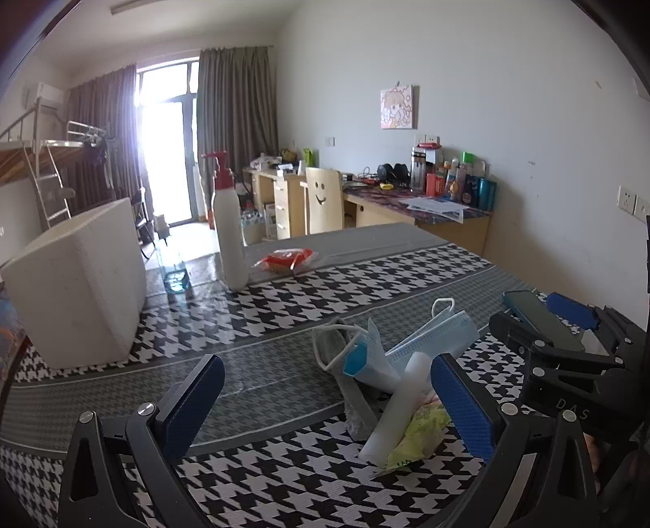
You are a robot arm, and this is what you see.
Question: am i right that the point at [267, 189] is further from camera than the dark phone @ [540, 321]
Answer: yes

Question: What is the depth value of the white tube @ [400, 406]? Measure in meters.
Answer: 0.160

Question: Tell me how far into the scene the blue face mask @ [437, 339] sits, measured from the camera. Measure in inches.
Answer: 8.2

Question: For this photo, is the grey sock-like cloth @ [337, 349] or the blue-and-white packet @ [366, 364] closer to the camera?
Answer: blue-and-white packet

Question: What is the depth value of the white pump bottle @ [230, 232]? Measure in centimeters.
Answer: 30.8

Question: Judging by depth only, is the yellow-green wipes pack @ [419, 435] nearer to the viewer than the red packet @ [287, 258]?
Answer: yes

